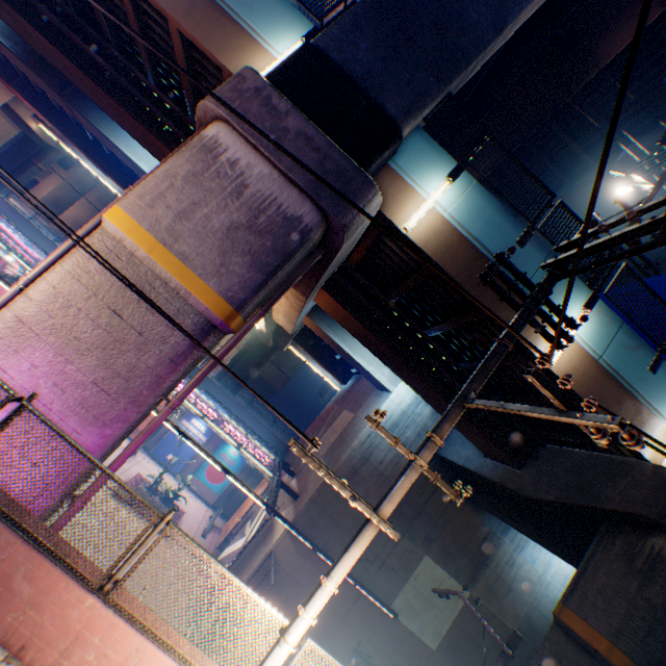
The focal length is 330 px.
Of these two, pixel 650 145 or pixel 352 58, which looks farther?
pixel 650 145

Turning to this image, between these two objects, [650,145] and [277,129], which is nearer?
[277,129]

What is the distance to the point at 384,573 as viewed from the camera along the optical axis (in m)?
15.8

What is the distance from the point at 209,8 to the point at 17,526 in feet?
36.4

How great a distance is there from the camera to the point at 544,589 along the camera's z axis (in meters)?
17.0

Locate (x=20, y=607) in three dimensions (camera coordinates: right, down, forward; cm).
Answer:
(-391, 343, 417)

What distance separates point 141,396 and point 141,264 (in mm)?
2539

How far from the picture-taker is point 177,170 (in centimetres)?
677

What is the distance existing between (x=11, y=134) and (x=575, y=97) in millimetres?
48104

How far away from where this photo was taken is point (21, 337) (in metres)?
5.97

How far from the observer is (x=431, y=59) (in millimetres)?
8227

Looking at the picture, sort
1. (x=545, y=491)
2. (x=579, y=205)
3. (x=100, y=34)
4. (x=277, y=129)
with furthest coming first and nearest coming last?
1. (x=579, y=205)
2. (x=100, y=34)
3. (x=545, y=491)
4. (x=277, y=129)

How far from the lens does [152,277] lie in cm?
648

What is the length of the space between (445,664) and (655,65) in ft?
95.6

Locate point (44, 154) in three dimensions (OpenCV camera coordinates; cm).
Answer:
(-3073, -1899, 3544)

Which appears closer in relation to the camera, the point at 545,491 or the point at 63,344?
the point at 63,344

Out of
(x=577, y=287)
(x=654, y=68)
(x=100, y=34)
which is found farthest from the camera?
(x=654, y=68)

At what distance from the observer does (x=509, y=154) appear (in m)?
8.95

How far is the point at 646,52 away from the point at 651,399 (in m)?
16.3

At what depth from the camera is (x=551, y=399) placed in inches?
125

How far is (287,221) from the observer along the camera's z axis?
7.03m

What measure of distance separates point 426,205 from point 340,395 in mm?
19788

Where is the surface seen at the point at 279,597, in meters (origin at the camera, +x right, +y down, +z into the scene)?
(-2.39, 11.81, 14.84)
